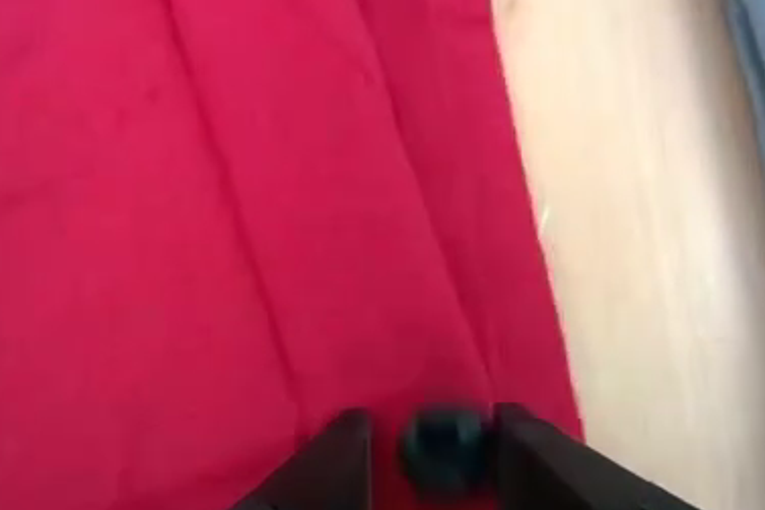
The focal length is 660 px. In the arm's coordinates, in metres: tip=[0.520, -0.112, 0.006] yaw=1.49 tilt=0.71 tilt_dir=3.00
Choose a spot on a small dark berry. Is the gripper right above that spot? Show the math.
Small dark berry: pixel (445, 445)
Where the gripper would land: (426, 434)
Error right in the image ≈ 0.002 m
Error up in the image ≈ -0.003 m
Image right, in the arm's axes = (cos(yaw), sin(yaw)) = (cos(1.49), sin(1.49)) = (0.081, 0.997)
Image up, in the arm's axes = (-sin(yaw), cos(yaw)) = (-0.997, 0.081)
Move = error right * image right + error up * image up = 0.002 * (0.081, 0.997) + (-0.003) * (-0.997, 0.081) = (0.003, 0.002) m
Target = tip + move = (0.520, -0.112) + (0.003, 0.002) = (0.523, -0.110) m
Distance to move = sqrt(0.003^2 + 0.002^2) = 0.004 m
Lined up (within 0.02 m)? 0.004 < 0.02, so yes
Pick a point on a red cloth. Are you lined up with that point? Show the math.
Red cloth: pixel (118, 214)
Where the gripper would land: (426, 434)
Error right in the image ≈ -0.054 m
Error up in the image ≈ 0.038 m
Image right, in the arm's axes = (cos(yaw), sin(yaw)) = (cos(1.49), sin(1.49)) = (0.081, 0.997)
Image up, in the arm's axes = (-sin(yaw), cos(yaw)) = (-0.997, 0.081)
Move = error right * image right + error up * image up = -0.054 * (0.081, 0.997) + 0.038 * (-0.997, 0.081) = (-0.042, -0.051) m
Target = tip + move = (0.520, -0.112) + (-0.042, -0.051) = (0.478, -0.163) m
Distance to move = sqrt((-0.042)^2 + (-0.051)^2) = 0.066 m
Lined up (within 0.02 m)? 0.066 >= 0.02, so no
